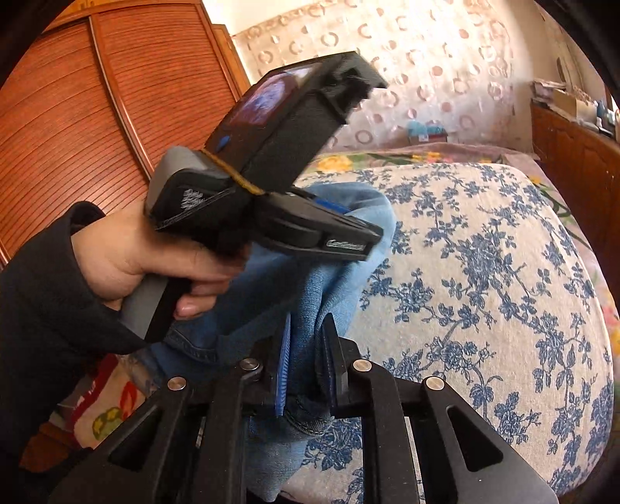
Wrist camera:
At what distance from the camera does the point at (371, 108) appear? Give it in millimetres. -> It's 1658 mm away.
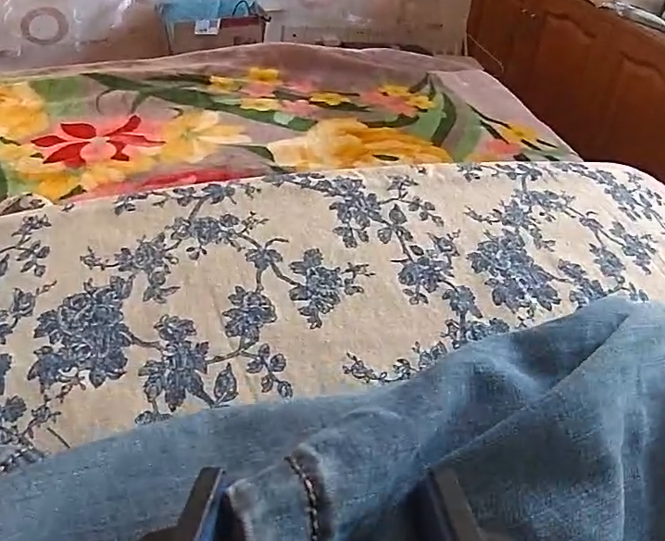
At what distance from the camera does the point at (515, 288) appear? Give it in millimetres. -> It's 302 mm away.
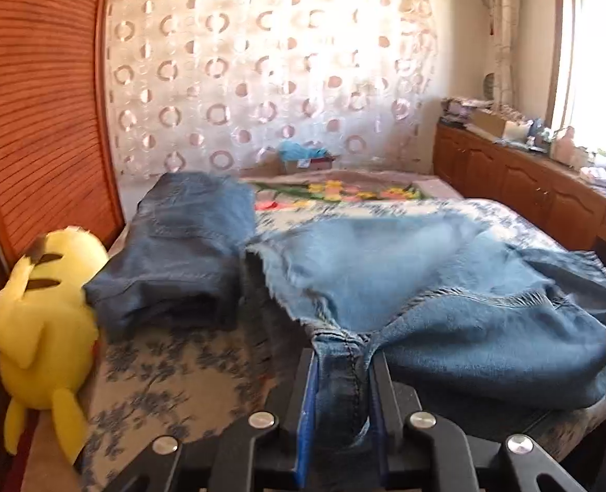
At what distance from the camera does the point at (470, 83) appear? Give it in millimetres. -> It's 2051 mm away.
